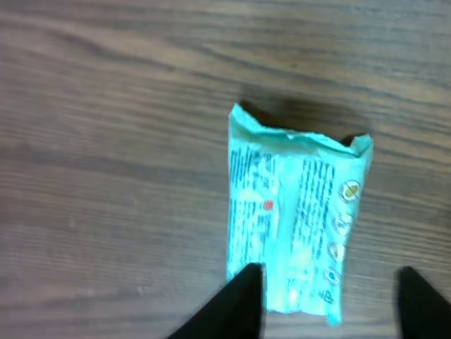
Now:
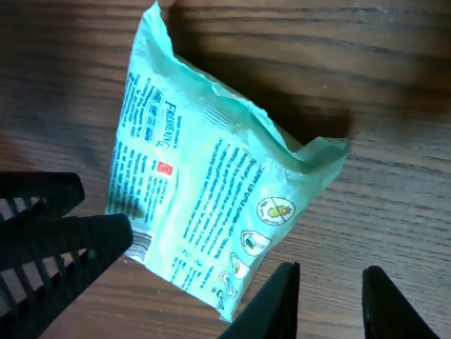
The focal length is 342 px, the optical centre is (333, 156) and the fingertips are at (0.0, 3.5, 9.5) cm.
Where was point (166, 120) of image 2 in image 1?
[265, 167]
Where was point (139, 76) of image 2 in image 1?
[240, 149]
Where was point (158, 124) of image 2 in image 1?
[260, 173]
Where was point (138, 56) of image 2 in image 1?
[235, 139]
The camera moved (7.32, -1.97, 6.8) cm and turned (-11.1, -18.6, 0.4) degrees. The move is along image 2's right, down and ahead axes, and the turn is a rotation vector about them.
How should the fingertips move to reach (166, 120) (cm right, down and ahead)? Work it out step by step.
Match in image 1: (265, 167)
Lens distortion: small
Without the rotation = (265, 167) rotated by (11.1, 18.6, -0.4) degrees = (377, 100)
Shift in x = 377 − 166 = 211 px
Pixels from centre = 377 − 333 = 44 px
Depth = (focal length × move right − pixels from centre × move ahead) ÷ shift = (342 × 7.32 − 44 × 6.8) ÷ 211 = (2503.44 − 299.2) ÷ 211 = 2204.24 ÷ 211 = 10.4 cm
Right of the camera = (x − centre x) × depth ÷ focal length = (166 − 333) × 10.4 ÷ 342 = -5.1 cm
Down from the camera = (y − centre y) × depth ÷ focal length = (120 − 156) × 10.4 ÷ 342 = -1.1 cm
From the fingertips = (right, down, depth) − fingertips = (-5.1, -1.1, 10.4) − (0.0, 3.5, 9.5) = (-5.1, -4.6, 0.9) cm
If I closed now, would that point be between the fingertips? no
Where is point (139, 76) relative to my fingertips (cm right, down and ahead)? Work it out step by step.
Match in image 1: (240, 149)
Lens distortion: small
Without the rotation = (240, 149) rotated by (11.1, 18.6, -0.4) degrees = (353, 83)
Shift in x = 353 − 139 = 214 px
Pixels from centre = 353 − 333 = 20 px
Depth = (focal length × move right − pixels from centre × move ahead) ÷ shift = (342 × 7.32 − 20 × 6.8) ÷ 214 = (2503.44 − 136) ÷ 214 = 2367.44 ÷ 214 = 11.1 cm
Right of the camera = (x − centre x) × depth ÷ focal length = (139 − 333) × 11.1 ÷ 342 = -6.3 cm
Down from the camera = (y − centre y) × depth ÷ focal length = (76 − 156) × 11.1 ÷ 342 = -2.6 cm
From the fingertips = (right, down, depth) − fingertips = (-6.3, -2.6, 11.1) − (0.0, 3.5, 9.5) = (-6.3, -6.1, 1.6) cm
If I closed now, would that point be between the fingertips? no
